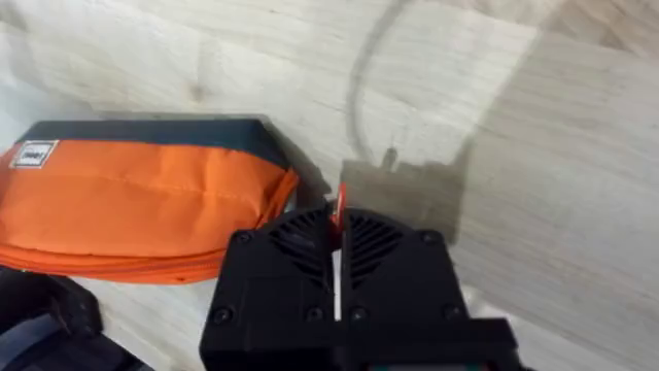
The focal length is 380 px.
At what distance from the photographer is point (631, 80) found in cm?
14.6

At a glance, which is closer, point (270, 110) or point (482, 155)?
point (482, 155)

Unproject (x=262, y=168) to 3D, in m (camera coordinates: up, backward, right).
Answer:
(0.006, -0.217, -0.041)

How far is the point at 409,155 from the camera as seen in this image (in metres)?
0.198

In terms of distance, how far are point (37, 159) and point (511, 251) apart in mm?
290

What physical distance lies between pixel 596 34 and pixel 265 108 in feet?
0.536

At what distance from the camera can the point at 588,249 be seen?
0.179 meters

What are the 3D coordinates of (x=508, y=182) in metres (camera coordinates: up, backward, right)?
(-0.002, -0.182, 0.084)

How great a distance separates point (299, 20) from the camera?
0.193 m

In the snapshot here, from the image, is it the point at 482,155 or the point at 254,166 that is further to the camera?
the point at 254,166

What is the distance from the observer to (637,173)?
158 millimetres

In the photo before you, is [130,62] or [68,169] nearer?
[68,169]

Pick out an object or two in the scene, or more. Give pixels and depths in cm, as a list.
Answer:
- bag (144,210): 20.6 cm

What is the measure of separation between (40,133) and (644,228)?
1.174 ft

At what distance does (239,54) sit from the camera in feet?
0.710

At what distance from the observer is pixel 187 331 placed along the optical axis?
37.7 cm

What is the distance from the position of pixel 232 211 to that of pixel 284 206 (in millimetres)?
32

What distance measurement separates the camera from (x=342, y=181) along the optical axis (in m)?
0.223
